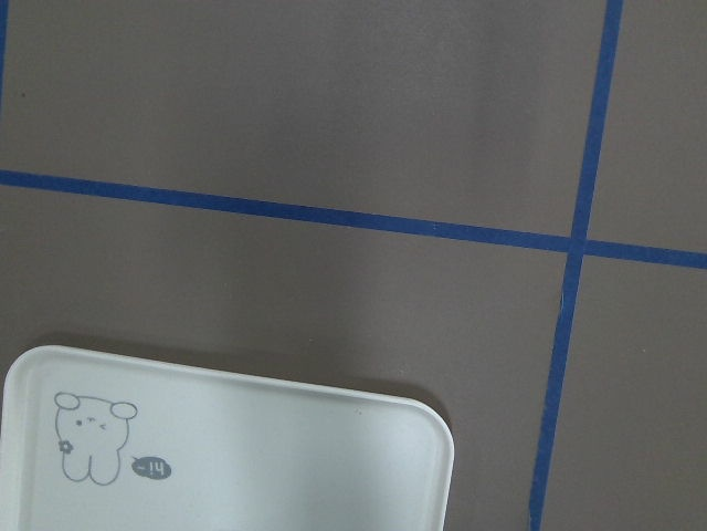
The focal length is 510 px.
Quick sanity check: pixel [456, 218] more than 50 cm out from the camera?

no

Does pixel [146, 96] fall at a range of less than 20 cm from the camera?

no

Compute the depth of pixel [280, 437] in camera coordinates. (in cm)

It's 35.2 cm away.

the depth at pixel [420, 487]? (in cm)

Approximately 34.8 cm.

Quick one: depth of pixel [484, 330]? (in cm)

Approximately 34.1 cm.

